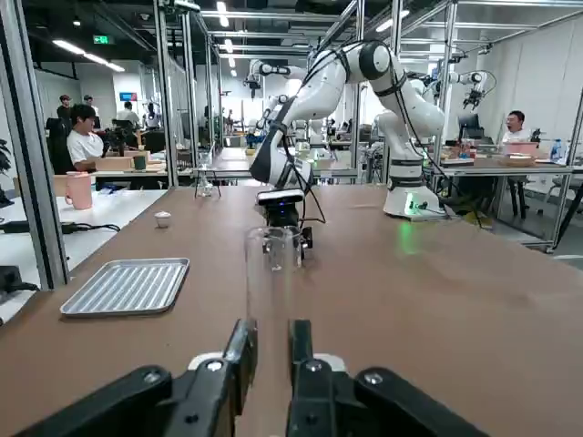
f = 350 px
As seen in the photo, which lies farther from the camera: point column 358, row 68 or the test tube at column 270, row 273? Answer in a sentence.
Point column 358, row 68 is more distant.
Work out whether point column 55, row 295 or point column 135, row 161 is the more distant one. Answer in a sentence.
That would be point column 135, row 161.
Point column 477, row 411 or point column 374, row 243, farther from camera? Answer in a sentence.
I think point column 374, row 243.
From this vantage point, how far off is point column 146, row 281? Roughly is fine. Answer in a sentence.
Point column 146, row 281 sits about 763 millimetres away.
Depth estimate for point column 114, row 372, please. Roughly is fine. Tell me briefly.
Roughly 490 millimetres.
